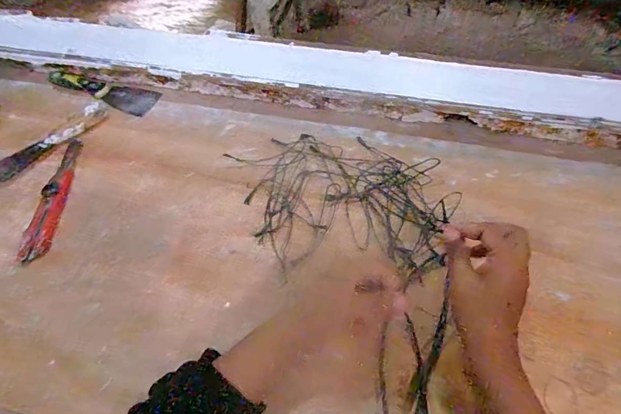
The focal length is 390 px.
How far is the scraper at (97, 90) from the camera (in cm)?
63.8
